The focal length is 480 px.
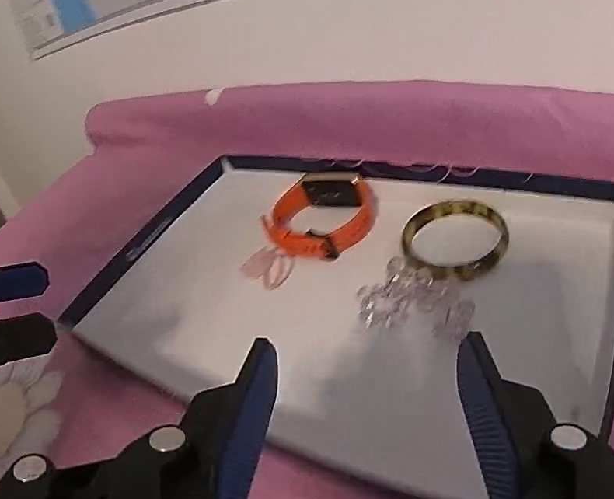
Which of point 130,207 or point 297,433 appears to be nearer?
point 297,433

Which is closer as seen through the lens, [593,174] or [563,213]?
[563,213]

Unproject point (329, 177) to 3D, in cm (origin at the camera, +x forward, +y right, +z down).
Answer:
(31.1, 1.4, -4.7)

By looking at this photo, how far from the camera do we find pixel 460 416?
0.188 meters

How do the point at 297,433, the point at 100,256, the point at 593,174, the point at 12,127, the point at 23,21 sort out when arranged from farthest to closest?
the point at 12,127 → the point at 23,21 → the point at 100,256 → the point at 593,174 → the point at 297,433

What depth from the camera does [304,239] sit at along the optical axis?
28.3cm

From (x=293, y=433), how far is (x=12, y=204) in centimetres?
150.8

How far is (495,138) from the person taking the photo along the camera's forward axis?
31.9 cm

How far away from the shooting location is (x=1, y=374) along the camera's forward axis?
30.2 centimetres

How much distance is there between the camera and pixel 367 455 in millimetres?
188

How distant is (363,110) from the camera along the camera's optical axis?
37.4 centimetres

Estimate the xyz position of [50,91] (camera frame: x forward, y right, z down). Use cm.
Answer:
(72.2, -46.2, -27.0)

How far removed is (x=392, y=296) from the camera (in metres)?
0.250

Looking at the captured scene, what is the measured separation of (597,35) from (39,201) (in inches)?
23.51

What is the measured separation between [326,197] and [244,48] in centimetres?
20.6

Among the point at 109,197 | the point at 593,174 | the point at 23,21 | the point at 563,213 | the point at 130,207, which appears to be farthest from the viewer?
the point at 23,21

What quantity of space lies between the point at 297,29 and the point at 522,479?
0.393 m

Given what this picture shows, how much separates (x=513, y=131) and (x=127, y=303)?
29.2cm

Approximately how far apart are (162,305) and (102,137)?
0.406 metres

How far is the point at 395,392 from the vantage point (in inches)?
8.16

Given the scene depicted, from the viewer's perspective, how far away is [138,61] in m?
0.533

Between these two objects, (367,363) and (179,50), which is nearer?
(367,363)

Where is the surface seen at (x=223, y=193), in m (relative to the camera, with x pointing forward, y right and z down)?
(0.371, -0.066, -0.044)
